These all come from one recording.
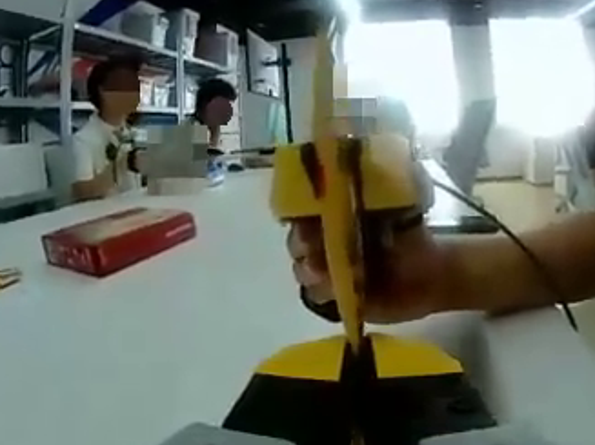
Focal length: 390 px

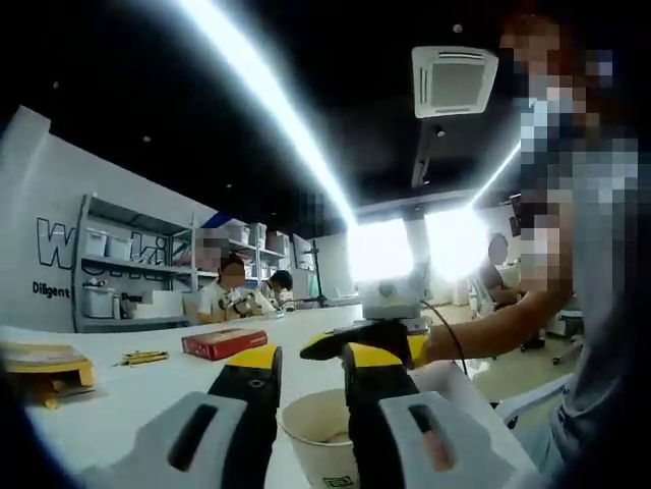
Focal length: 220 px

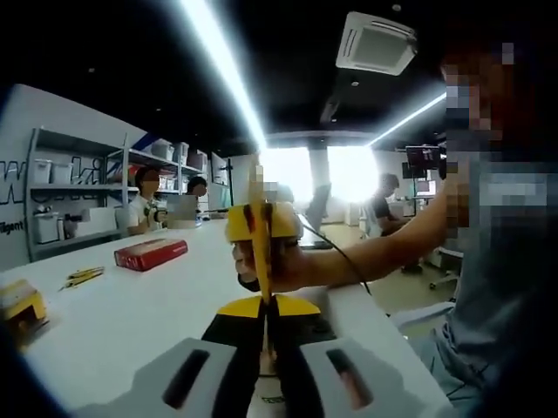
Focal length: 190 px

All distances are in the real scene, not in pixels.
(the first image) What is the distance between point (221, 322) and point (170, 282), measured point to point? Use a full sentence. Between point (221, 322) and point (170, 282), the distance is 14.2 centimeters.
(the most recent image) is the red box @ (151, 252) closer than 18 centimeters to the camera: No.
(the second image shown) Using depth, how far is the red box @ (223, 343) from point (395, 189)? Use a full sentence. Taking depth into account, the red box @ (223, 343) and point (395, 189) are 453.8 centimeters apart.
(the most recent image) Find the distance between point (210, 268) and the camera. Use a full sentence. From the lens, point (210, 268) is about 45.8 centimeters away.
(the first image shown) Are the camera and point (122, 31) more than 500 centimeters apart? No.
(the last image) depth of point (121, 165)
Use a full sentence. Seen from the camera, point (121, 165) lies at a depth of 195.8 centimeters.
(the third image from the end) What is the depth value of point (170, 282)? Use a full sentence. The camera sees point (170, 282) at a depth of 47.3 centimeters.
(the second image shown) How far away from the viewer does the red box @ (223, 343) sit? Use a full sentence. In camera coordinates, the red box @ (223, 343) has a depth of 49.3 centimeters.
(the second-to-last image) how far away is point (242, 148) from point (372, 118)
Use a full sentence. The actual distance between point (372, 118) and point (242, 148) is close to 176.8 centimeters.
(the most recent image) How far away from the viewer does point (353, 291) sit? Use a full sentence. The scene depth at point (353, 291) is 28.9 centimeters.
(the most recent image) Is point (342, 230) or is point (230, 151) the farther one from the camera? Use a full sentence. Ranking point (342, 230) and point (230, 151) by depth, the farther comes out as point (230, 151).
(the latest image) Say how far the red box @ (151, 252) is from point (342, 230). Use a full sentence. As the crow flies, the red box @ (151, 252) to point (342, 230) is 448.5 centimeters.
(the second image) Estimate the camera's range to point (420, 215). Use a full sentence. Judging by eye, point (420, 215) is 478.9 centimeters from the camera.
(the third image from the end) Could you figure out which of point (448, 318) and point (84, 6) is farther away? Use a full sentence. Between point (448, 318) and point (84, 6), the one lying at greater depth is point (84, 6).
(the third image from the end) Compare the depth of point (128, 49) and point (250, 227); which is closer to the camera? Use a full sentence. Checking point (128, 49) against point (250, 227), the one with less depth is point (250, 227).
